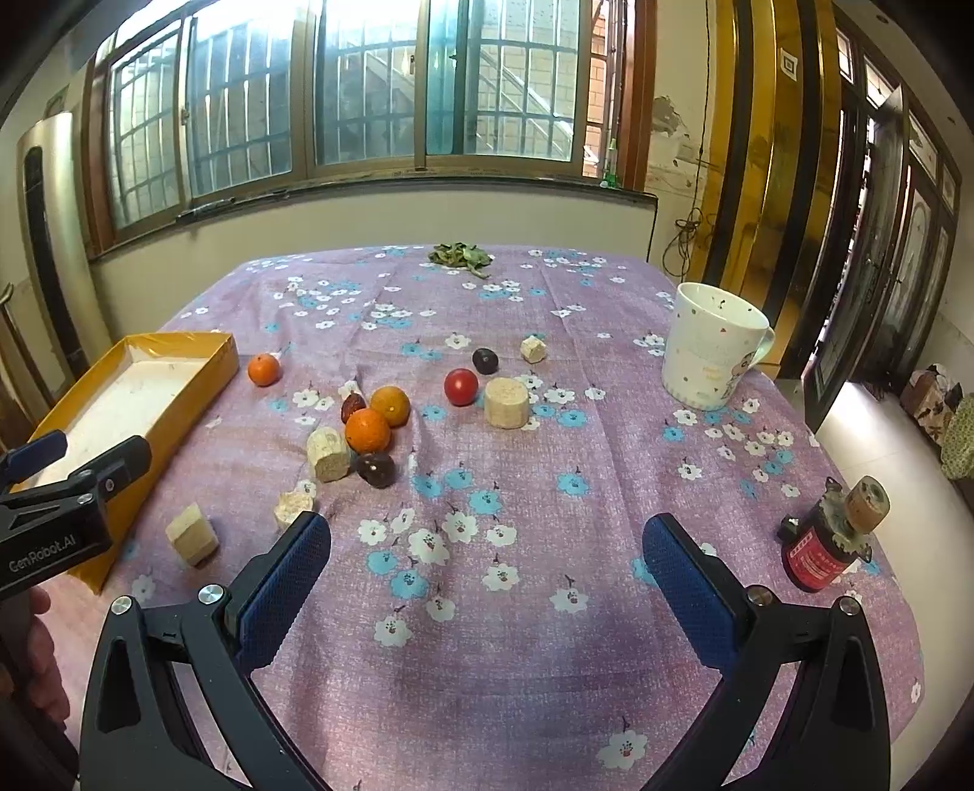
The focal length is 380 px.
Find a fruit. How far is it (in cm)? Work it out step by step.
Position in the image: (390, 402)
Opposite edges: (377, 390), (407, 419)
Size in the image = √((407 - 377)² + (419 - 390)²) = 42 px
True size ≈ 3.4 cm
Depth = focal length · true size / size in the image = 380 · 3.4 / 42 = 30.8 cm
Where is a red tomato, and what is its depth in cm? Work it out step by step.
Position in the image: (461, 386)
Opposite edges: (461, 368), (461, 406)
Size in the image = 406 - 368 = 38 px
True size ≈ 3.2 cm
Depth = focal length · true size / size in the image = 380 · 3.2 / 38 = 32.0 cm
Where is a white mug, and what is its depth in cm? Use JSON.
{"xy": [722, 336], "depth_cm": 27.3}
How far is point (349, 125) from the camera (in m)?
1.116
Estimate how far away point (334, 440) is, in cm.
24.5
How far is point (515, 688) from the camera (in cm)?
14.9
